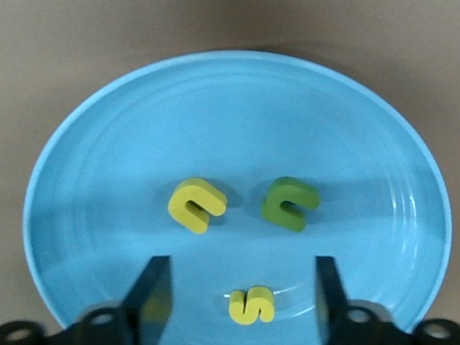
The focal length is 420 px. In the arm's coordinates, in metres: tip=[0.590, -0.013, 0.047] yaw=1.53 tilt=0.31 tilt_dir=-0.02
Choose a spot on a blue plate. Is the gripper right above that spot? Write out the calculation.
Blue plate: at (244, 112)
Spot straight below the gripper: (246, 206)
Error right in the picture ≈ 0.001 m
Error up in the picture ≈ 0.049 m
Picture right, in the arm's axes = (cos(yaw), sin(yaw)) = (cos(1.53), sin(1.53)) = (0.041, 0.999)
Picture up, in the arm's axes = (-sin(yaw), cos(yaw)) = (-0.999, 0.041)
Move = error right × picture right + error up × picture up = 0.001 × (0.041, 0.999) + 0.049 × (-0.999, 0.041) = (-0.049, 0.003) m
Goal = tip + move = (0.590, -0.013) + (-0.049, 0.003) = (0.541, -0.010) m
Distance to move = √((-0.049)² + 0.003²) = 0.049 m
Lined up (within 0.02 m)? 0.049 ≥ 0.02, so no
